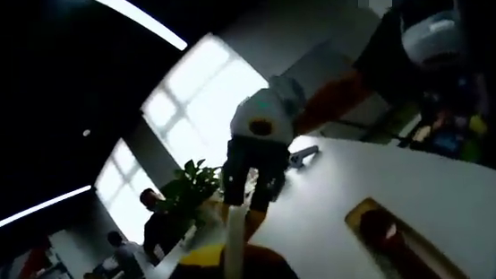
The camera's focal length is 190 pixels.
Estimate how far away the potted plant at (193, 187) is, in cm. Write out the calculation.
Actual span ≈ 30.3 cm
Opposite edges: (180, 215), (204, 166)
Apparent span = √((204 - 180)² + (215 - 166)²) = 55 px
Depth = focal length · actual span / apparent span = 190 · 30.3 / 55 = 104.7 cm
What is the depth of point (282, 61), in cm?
237.8
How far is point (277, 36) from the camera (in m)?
2.32
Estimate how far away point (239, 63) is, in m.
2.57
